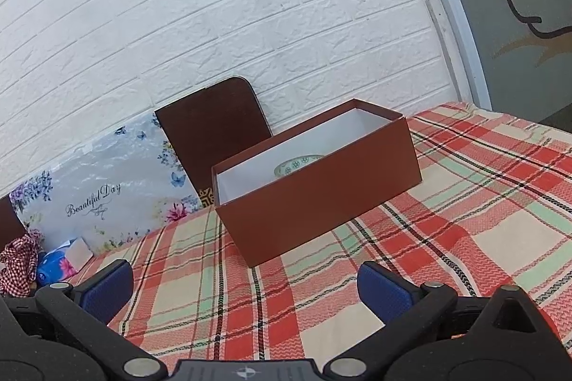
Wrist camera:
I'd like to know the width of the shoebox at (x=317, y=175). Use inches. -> 10.8
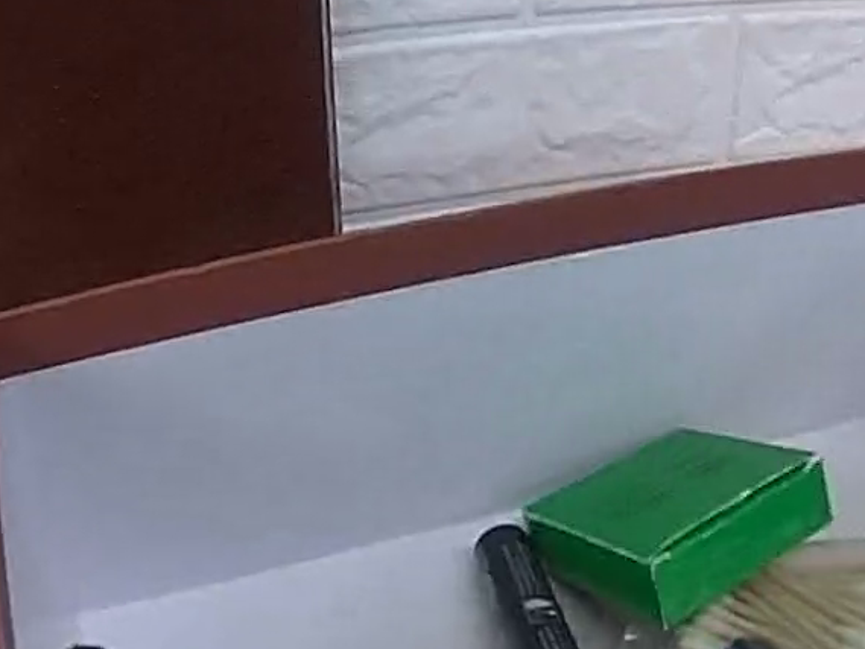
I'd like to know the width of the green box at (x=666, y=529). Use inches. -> 2.8
